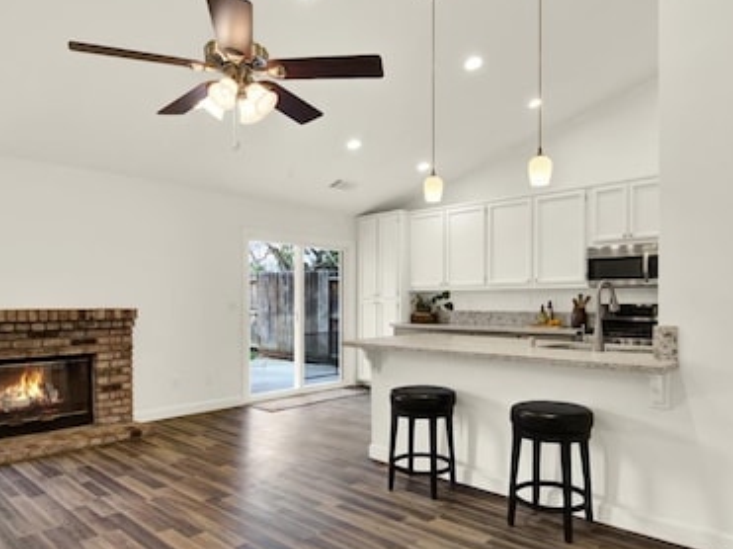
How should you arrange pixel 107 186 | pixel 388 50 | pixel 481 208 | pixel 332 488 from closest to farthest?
pixel 332 488, pixel 388 50, pixel 107 186, pixel 481 208

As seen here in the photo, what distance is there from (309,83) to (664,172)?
297cm

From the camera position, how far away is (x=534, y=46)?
15.5 ft

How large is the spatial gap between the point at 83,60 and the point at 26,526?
123 inches

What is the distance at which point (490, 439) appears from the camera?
3579 mm

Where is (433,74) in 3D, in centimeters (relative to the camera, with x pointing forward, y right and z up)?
(486, 61, 181)

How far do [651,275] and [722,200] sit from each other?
2670 millimetres

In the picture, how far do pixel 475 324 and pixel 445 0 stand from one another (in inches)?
161

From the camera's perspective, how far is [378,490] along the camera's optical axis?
11.7 ft

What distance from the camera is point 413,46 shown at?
4.44 metres

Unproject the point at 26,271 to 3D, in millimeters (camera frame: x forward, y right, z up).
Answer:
(4850, -3151, 14)

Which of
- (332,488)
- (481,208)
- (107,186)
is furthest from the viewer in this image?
(481,208)

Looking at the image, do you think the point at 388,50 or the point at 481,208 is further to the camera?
the point at 481,208

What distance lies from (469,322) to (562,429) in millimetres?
4259

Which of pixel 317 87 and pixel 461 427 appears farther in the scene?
pixel 317 87

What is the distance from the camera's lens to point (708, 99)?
288cm

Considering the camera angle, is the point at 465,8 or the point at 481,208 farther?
the point at 481,208

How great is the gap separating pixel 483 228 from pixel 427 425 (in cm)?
345

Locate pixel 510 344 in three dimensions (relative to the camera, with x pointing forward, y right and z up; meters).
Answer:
(3.92, 1.09, -0.54)

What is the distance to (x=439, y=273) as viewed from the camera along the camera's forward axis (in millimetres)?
7140

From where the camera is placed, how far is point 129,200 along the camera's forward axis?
5.58 meters

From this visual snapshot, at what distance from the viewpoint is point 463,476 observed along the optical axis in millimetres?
3691

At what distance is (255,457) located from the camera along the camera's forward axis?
4.32 m
